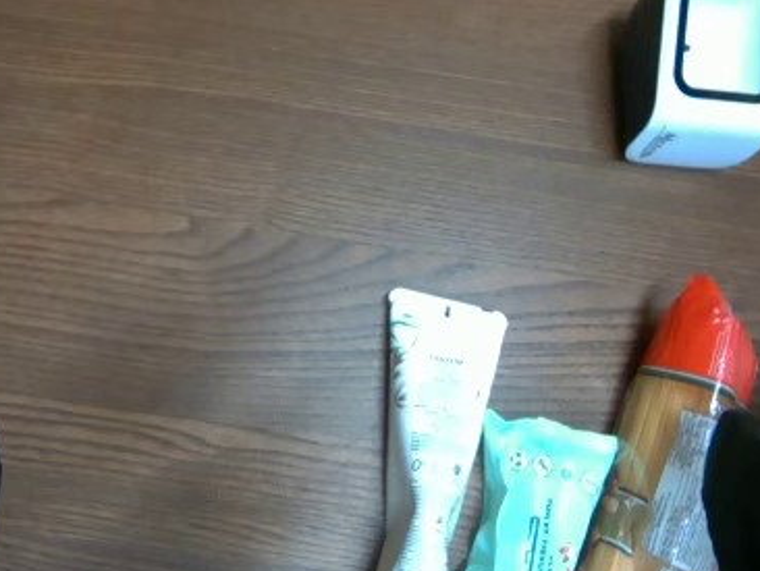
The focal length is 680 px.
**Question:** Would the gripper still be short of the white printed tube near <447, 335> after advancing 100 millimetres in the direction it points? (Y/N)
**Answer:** Y

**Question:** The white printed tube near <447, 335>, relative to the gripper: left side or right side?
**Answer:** right

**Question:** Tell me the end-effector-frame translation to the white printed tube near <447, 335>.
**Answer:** 65 millimetres to the right, 179 millimetres down, 267 millimetres forward

